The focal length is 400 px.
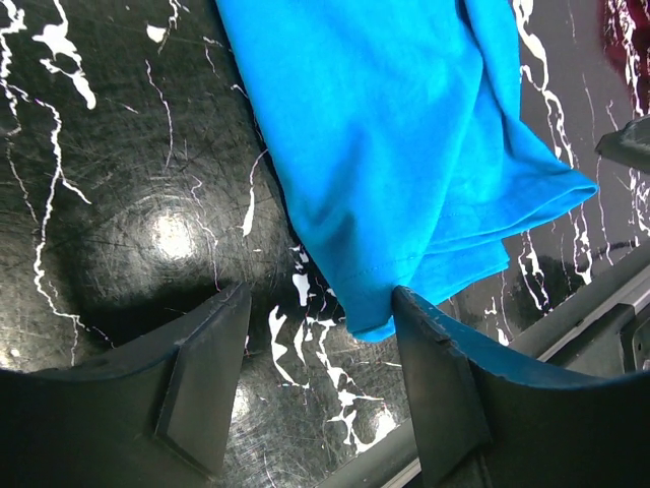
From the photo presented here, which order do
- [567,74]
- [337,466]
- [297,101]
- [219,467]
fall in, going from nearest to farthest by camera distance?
[219,467] → [297,101] → [337,466] → [567,74]

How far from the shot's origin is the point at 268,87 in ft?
0.499

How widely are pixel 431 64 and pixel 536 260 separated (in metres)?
0.150

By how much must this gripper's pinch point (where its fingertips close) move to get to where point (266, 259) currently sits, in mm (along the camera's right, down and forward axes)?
(-23, -14, 13)

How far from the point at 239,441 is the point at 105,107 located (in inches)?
5.25

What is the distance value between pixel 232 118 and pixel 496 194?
0.145 meters

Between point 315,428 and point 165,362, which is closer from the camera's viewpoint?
point 165,362

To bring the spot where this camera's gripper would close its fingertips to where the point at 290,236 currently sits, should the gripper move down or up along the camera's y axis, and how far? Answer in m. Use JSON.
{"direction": "up", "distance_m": 0.024}

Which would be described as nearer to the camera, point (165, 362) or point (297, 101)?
point (165, 362)

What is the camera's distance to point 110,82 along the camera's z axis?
0.436 feet

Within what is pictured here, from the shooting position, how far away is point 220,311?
4.40 inches

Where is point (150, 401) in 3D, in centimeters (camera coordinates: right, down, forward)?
(-3.0, 2.6, 6.6)

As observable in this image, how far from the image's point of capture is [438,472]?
9.6cm

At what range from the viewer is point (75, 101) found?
12.8cm

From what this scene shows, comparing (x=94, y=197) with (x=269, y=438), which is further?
(x=269, y=438)

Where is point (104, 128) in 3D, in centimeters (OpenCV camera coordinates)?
(-7.5, -4.0, 13.2)

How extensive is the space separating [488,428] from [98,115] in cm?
14.3

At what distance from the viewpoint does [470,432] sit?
2.95 inches

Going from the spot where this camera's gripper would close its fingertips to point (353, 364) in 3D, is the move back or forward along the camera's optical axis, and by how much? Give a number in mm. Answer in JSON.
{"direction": "forward", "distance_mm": 36}

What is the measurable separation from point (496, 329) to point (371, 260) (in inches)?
5.04

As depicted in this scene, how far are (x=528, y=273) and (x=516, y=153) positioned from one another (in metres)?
0.081

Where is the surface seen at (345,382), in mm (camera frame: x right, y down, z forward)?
(9, 62, 183)

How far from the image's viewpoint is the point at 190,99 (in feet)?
0.479

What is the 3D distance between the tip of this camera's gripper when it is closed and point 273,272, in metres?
0.026

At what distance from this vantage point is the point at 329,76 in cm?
16.2

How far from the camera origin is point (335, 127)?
163 mm

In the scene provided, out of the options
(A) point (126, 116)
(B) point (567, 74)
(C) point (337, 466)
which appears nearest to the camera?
(A) point (126, 116)
